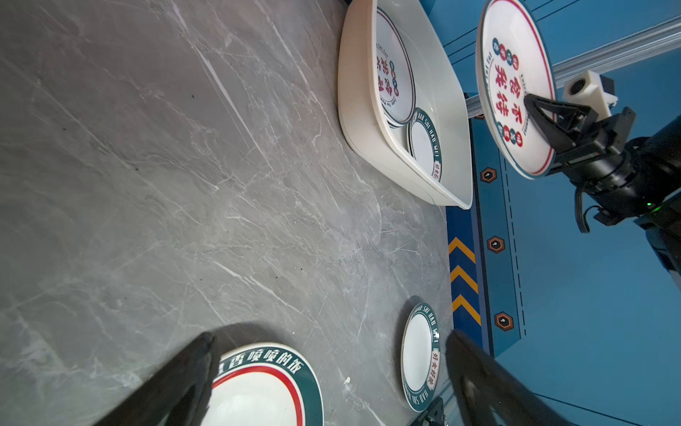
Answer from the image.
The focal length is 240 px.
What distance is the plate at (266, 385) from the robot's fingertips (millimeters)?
About 202mm
